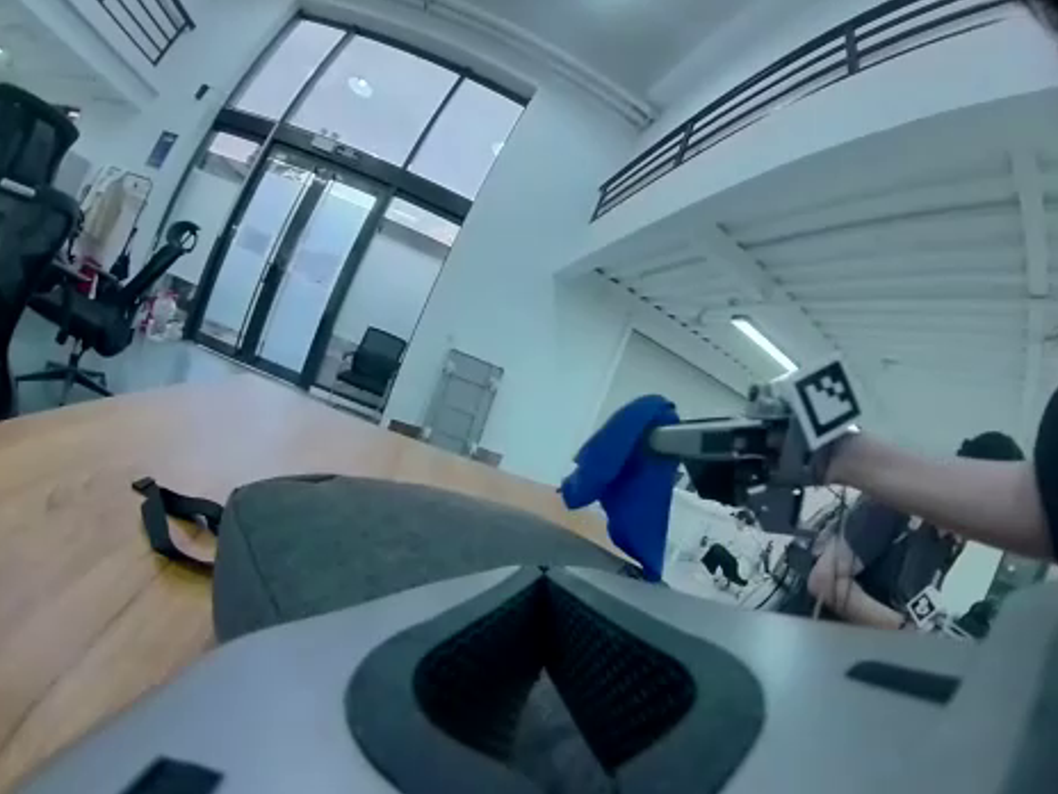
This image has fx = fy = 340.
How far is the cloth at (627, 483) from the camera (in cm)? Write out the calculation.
Physical size ≈ 10.0 cm
Opposite edges: (571, 474), (672, 491)
Apparent size = √((672 − 571)² + (491 − 474)²) = 102 px
Depth = focal length × physical size / apparent size = 340 × 10.0 / 102 = 33.3 cm
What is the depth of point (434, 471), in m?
0.753
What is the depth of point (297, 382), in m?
3.483
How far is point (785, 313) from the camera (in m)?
2.753
